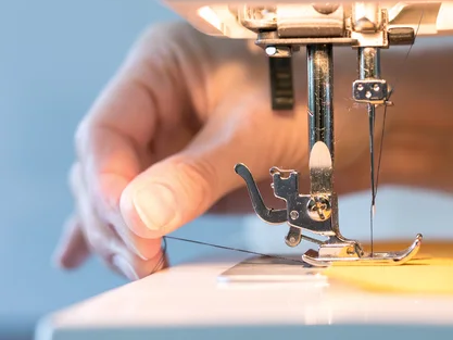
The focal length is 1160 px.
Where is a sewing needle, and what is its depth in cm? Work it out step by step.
Position in the image: (373, 167)
Endpoints: (370, 103), (373, 255)
Apparent size = sqrt((373 - 370)**2 + (255 - 103)**2) = 152 px
Actual size ~ 2.9 cm
Distance from the camera = focal length * actual size / apparent size = 1160 * 2.9 / 152 = 22.1 cm
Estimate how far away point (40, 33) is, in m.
0.32
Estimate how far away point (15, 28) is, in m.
0.32
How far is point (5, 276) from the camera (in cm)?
32.6
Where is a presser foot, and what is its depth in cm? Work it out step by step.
Position in the image: (317, 222)
Endpoints: (235, 170), (402, 263)
Apparent size = sqrt((402 - 235)**2 + (263 - 170)**2) = 191 px
Actual size ~ 3.6 cm
Distance from the camera = focal length * actual size / apparent size = 1160 * 3.6 / 191 = 21.9 cm
